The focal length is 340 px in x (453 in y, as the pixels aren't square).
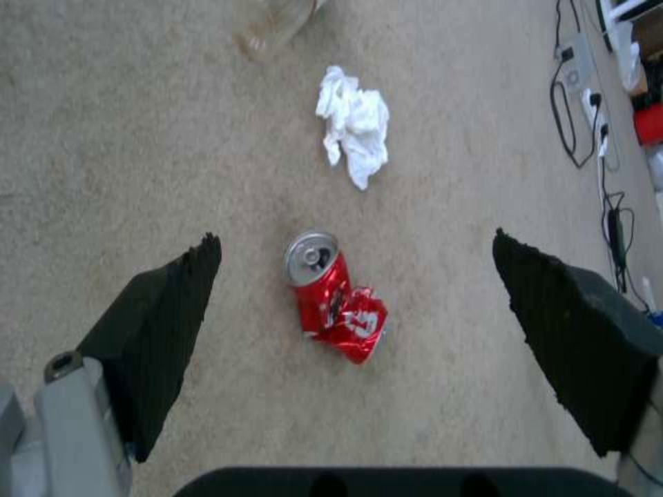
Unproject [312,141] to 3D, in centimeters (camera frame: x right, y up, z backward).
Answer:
(-2.4, 9.2, -38.5)

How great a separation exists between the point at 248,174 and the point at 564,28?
4.914 ft

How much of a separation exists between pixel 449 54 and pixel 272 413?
58.2 cm

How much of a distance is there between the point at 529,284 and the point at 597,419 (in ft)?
0.109

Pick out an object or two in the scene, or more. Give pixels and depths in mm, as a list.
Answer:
- can [335,297]: 307 mm

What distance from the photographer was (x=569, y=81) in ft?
3.960

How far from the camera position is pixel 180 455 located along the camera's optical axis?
0.256 m

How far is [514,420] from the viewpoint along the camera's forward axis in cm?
59.8

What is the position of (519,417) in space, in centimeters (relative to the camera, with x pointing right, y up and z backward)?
(33.9, -23.3, -61.2)

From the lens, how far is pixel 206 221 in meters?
0.294

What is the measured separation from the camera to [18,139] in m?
0.219

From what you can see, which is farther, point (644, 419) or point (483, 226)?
point (483, 226)

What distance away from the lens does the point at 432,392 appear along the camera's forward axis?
0.458 metres

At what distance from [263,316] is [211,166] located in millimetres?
113

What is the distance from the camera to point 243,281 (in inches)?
12.12

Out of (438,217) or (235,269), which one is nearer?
(235,269)

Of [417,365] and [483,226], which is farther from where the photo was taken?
[483,226]

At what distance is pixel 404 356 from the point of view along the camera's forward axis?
1.418 ft
